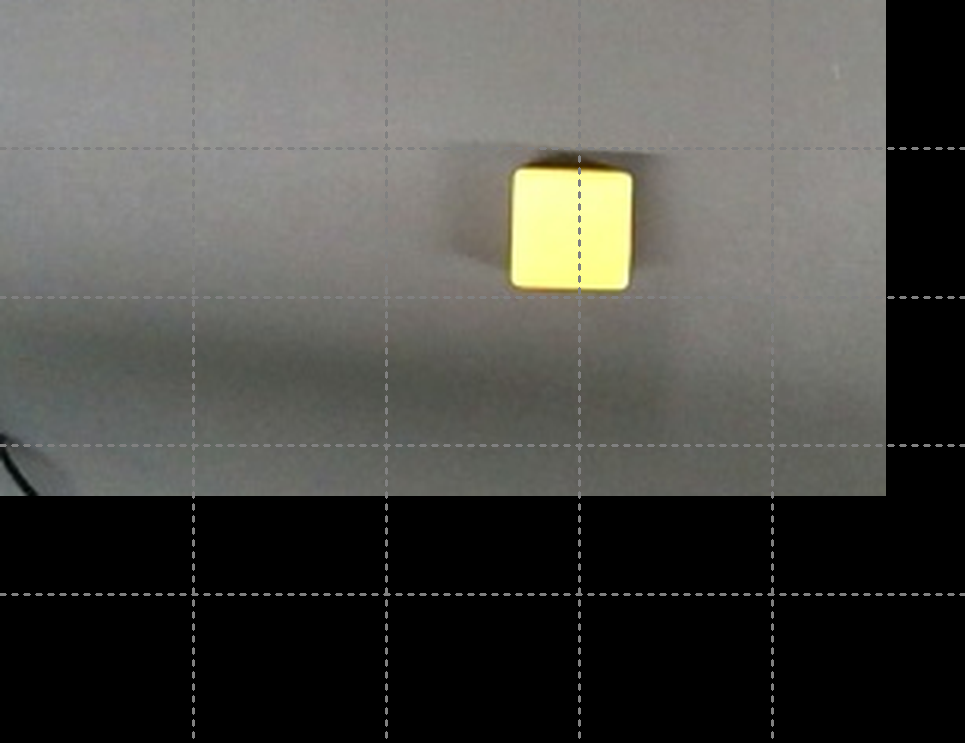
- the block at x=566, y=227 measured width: 0.05 metres
